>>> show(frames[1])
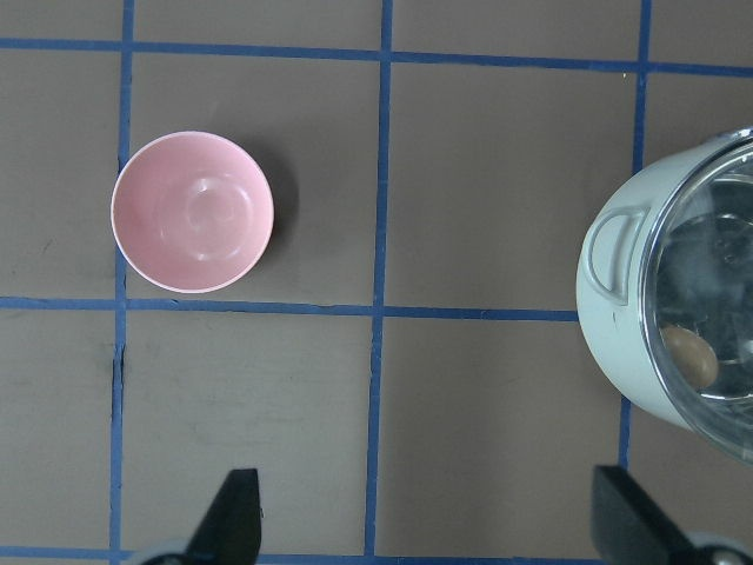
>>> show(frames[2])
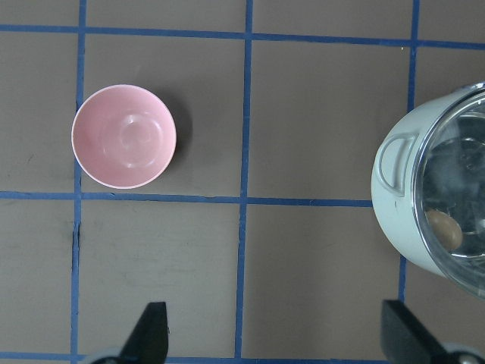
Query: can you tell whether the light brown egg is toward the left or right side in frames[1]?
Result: right
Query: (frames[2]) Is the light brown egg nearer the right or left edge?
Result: right
